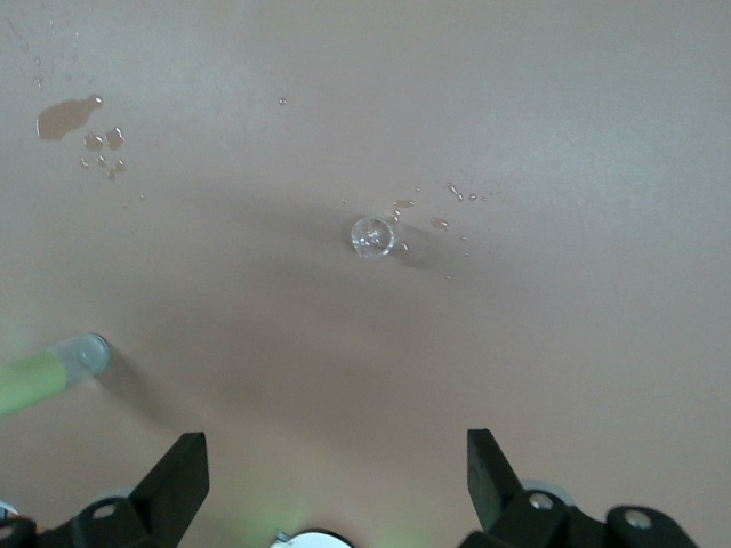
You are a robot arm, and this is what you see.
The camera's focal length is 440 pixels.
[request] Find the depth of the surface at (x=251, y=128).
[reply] 60.1 centimetres.
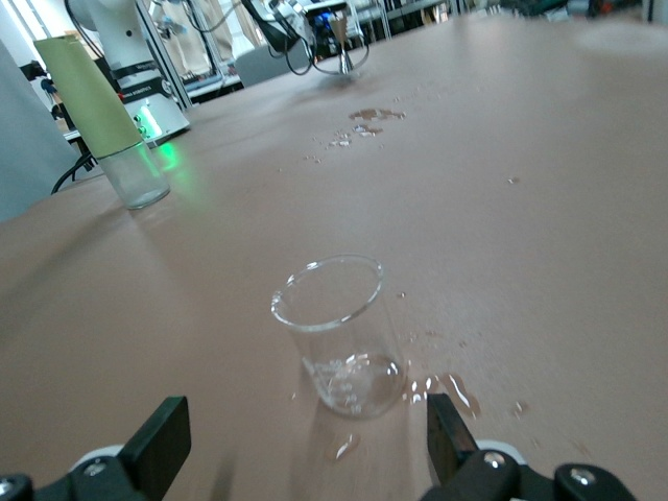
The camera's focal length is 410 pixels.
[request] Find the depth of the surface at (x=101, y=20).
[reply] 93.5 centimetres.
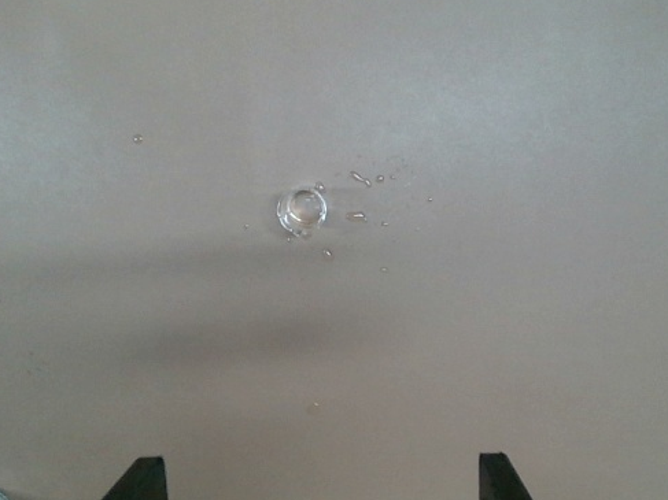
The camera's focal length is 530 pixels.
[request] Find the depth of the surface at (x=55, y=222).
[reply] 63.8 centimetres.
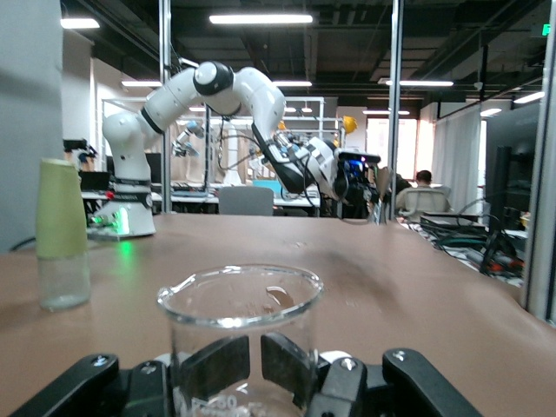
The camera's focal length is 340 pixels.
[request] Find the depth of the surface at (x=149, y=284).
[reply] 66.0 centimetres.
